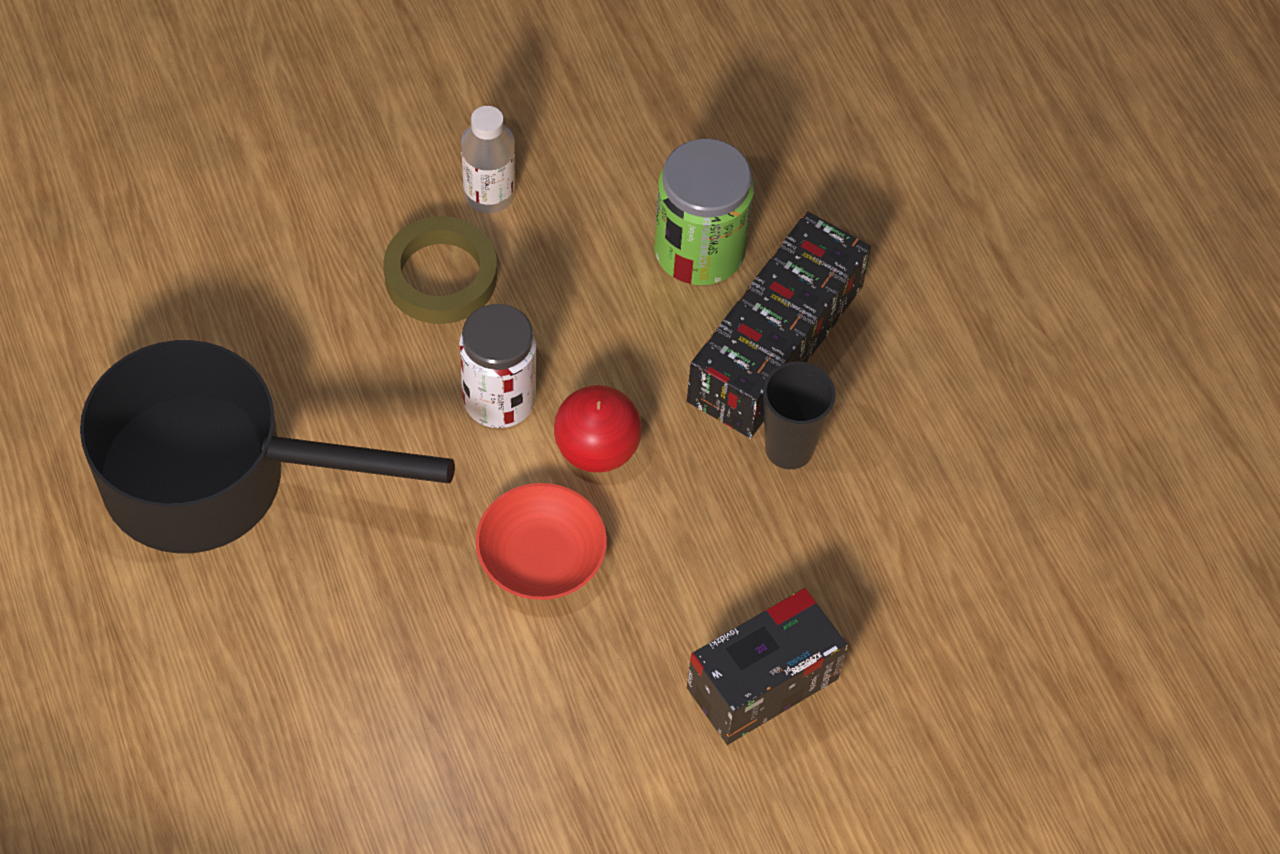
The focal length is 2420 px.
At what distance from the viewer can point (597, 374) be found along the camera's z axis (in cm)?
229.0

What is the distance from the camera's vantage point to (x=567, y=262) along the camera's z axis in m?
2.352

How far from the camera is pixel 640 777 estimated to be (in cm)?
208.9

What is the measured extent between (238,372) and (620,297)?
0.379 meters

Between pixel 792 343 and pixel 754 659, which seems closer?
pixel 754 659

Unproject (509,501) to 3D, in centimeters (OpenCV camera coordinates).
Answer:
(-11.8, 6.7, 219.4)

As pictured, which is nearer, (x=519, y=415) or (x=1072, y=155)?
(x=519, y=415)

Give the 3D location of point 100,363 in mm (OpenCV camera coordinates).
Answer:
(-507, -60, 2276)

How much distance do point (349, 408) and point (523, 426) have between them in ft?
0.536

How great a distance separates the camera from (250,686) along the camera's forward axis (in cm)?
211.8

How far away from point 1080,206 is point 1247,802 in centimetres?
63.2

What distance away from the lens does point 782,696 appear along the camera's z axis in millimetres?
2087

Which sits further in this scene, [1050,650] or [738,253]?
[738,253]

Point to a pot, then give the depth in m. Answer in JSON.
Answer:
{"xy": [204, 447], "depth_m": 2.231}

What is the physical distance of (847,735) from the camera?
211.6 cm

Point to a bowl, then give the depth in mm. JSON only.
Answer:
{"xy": [541, 541], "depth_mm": 2195}

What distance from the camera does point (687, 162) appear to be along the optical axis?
2.259 m

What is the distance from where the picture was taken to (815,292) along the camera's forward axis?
2259 millimetres

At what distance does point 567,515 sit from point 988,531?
38.6 cm
